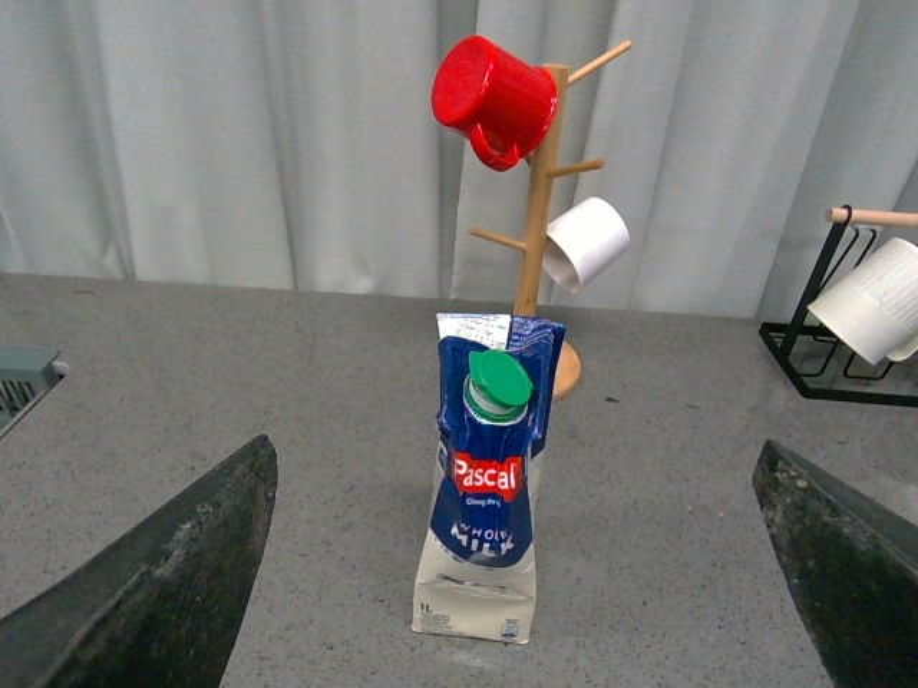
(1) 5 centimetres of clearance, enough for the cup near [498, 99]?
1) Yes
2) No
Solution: 2) No
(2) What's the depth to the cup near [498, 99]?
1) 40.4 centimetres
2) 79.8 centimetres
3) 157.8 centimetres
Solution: 1) 40.4 centimetres
